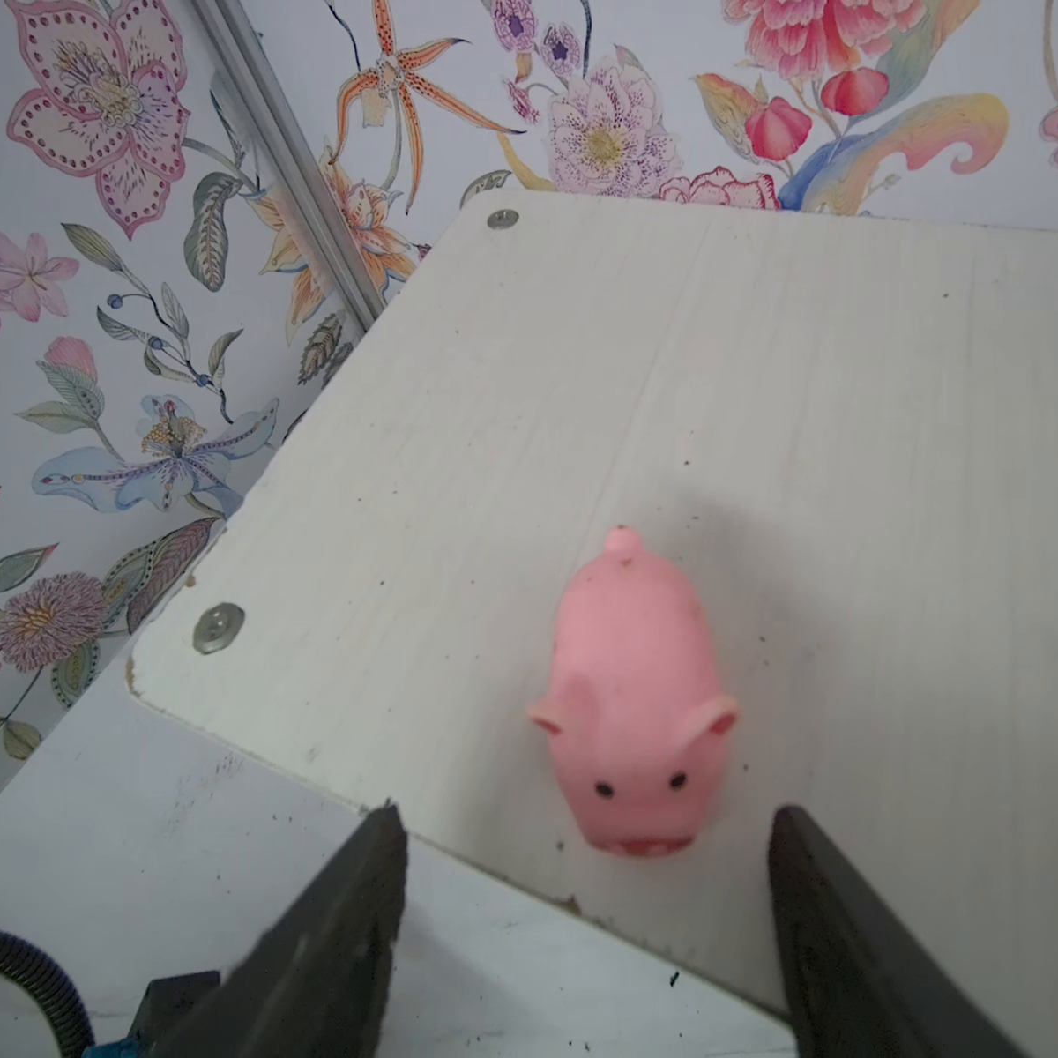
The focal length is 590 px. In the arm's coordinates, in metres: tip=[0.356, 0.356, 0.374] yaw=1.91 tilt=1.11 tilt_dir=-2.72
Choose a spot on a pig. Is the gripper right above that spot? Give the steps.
Pig: at (646, 714)
Where the gripper would land: (586, 850)
Error right in the image ≈ 0.013 m
Error up in the image ≈ 0.013 m
Image right, in the arm's axes = (cos(yaw), sin(yaw)) = (cos(1.91), sin(1.91)) = (-0.333, 0.943)
Image up, in the arm's axes = (-sin(yaw), cos(yaw)) = (-0.943, -0.333)
Move = error right × image right + error up × image up = 0.013 × (-0.333, 0.943) + 0.013 × (-0.943, -0.333) = (-0.017, 0.008) m
Goal = tip + move = (0.356, 0.356) + (-0.017, 0.008) = (0.339, 0.364) m
Distance to move = √((-0.017)² + 0.008²) = 0.019 m
Lined up (within 0.02 m)? 0.019 < 0.02, so yes
